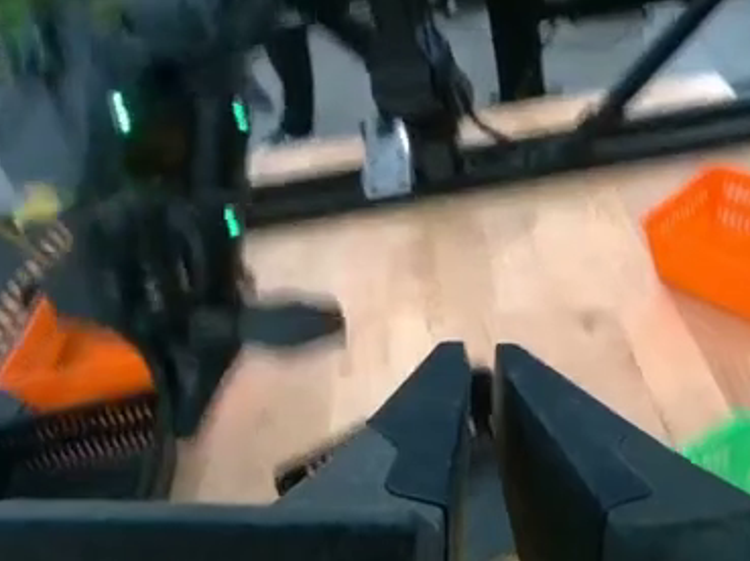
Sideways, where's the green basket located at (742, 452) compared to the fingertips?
6.9 in to the right
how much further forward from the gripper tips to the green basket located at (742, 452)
8.8 in
